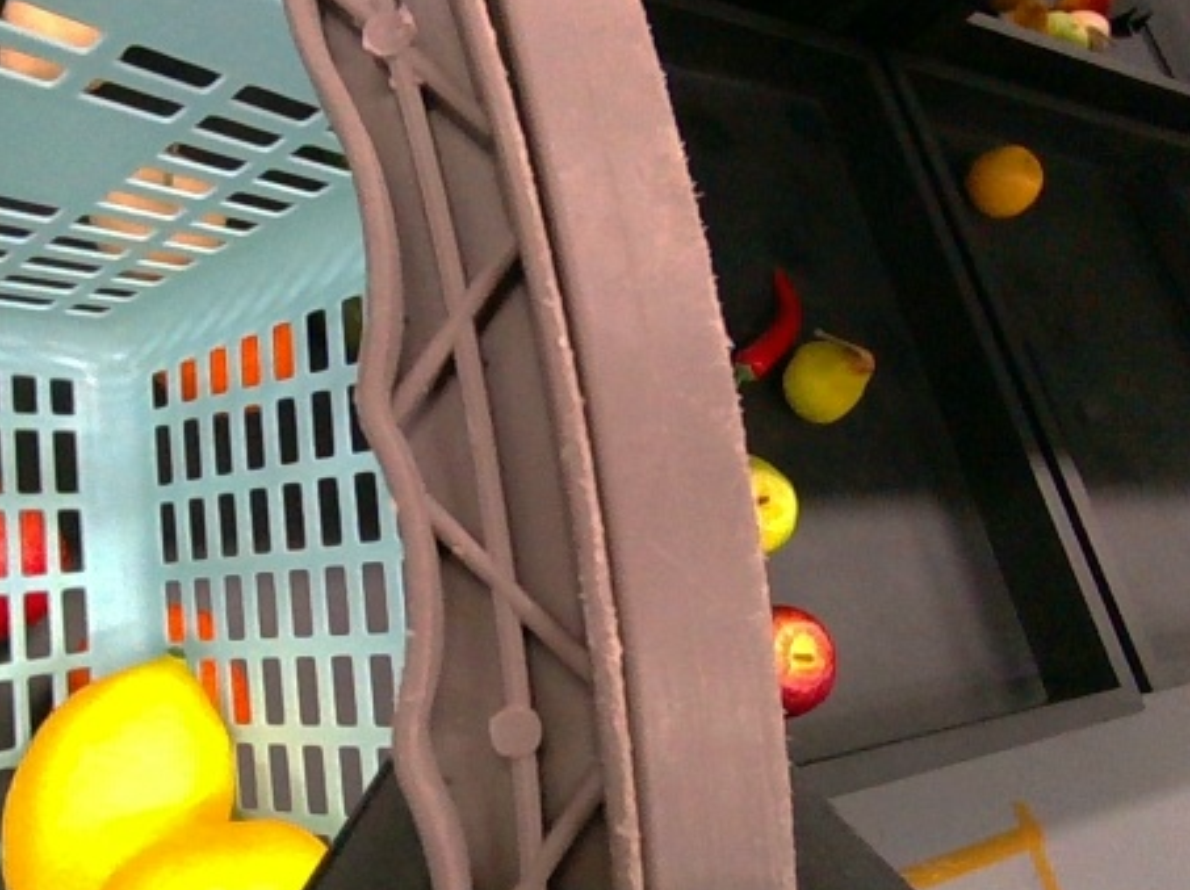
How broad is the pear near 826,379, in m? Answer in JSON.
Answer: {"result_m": 0.068}
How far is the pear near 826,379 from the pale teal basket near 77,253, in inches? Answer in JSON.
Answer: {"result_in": 29.5}
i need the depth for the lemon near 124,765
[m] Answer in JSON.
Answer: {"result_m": 0.296}
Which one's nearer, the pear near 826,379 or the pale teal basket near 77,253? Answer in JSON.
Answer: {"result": "pale teal basket"}
